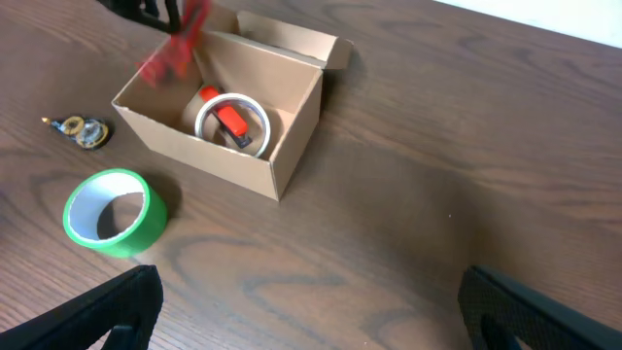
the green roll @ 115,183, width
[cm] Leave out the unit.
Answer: 10.0
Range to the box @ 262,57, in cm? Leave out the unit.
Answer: 38.4
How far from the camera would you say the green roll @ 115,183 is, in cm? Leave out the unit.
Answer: 36.8
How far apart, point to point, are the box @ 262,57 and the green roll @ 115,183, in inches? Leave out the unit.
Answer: 9.0
